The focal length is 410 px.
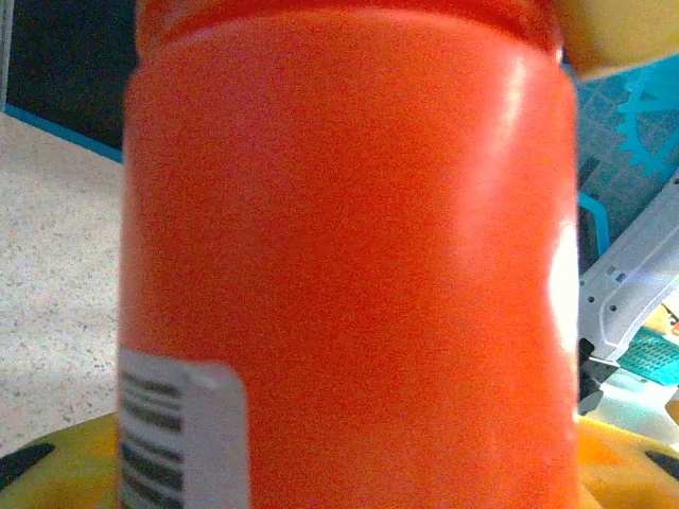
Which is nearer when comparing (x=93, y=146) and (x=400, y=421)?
(x=400, y=421)

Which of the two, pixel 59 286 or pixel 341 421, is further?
pixel 59 286

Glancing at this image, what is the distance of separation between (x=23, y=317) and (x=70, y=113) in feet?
1.42

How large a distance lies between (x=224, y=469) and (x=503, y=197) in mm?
48

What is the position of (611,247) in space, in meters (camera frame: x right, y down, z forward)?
(0.243, -0.006, 0.366)

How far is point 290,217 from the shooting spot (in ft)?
0.16

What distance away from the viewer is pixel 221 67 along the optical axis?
0.05 m

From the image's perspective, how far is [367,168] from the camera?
49mm

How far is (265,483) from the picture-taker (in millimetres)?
48

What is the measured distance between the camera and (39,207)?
0.44m

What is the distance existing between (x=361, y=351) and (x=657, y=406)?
891mm

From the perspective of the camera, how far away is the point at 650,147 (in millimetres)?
633

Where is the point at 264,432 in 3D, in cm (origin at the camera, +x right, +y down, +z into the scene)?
(-0.9, 2.1, 4.8)

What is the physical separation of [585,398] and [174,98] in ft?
1.35

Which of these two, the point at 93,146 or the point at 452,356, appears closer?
the point at 452,356

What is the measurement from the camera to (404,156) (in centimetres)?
5.0

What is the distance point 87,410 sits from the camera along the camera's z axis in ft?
0.92

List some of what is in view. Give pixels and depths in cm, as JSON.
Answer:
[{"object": "white barcode label", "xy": [181, 435], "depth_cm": 5.1}]
